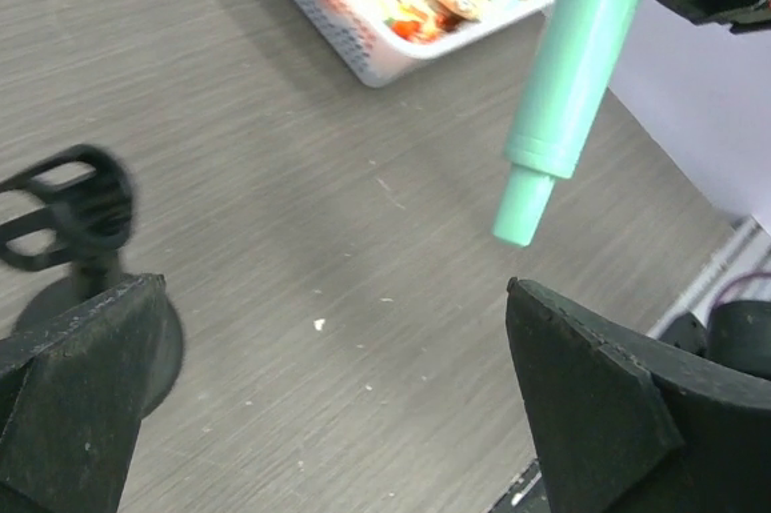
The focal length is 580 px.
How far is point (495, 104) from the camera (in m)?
0.64
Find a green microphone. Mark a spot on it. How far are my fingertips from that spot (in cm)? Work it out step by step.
Where the fingertips would meet: pixel (334, 285), depth ≈ 14.9 cm
Green microphone: pixel (575, 53), depth ≈ 23.1 cm
Forward = object depth - fingertip depth = 23.1 - 14.9 = 8.2 cm
Right of the fingertips ≈ 9.6 cm
Down from the fingertips ≈ -8.3 cm
Distance = √(forward² + right² + down²) = √(8.2² + 9.6² + (-8.3)²) = 15.1 cm
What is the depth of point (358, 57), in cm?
55.6
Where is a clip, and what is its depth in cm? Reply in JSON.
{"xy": [63, 209], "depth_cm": 20.1}
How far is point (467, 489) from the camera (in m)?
0.44
